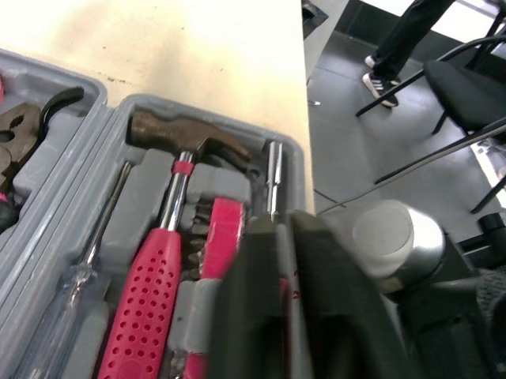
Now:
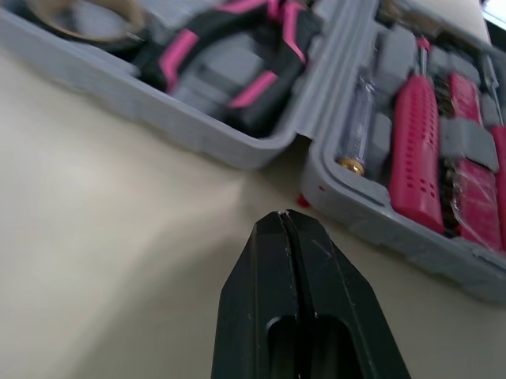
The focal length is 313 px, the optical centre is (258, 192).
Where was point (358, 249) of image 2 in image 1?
out of view
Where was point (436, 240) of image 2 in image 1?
out of view
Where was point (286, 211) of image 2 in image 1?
out of view
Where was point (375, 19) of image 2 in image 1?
[127, 142]
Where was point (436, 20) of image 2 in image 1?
[210, 121]
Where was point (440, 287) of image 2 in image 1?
out of view
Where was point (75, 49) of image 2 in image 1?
out of view
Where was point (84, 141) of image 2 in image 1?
out of view
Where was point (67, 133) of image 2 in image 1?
out of view
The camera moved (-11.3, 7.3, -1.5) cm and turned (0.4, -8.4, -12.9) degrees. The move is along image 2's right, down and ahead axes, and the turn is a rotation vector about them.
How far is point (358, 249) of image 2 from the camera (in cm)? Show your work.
In image 1: out of view, so can't triangulate
Estimated depth ≈ 11.1 cm
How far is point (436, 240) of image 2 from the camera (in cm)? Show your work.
In image 1: out of view, so can't triangulate
Estimated depth ≈ 10.4 cm
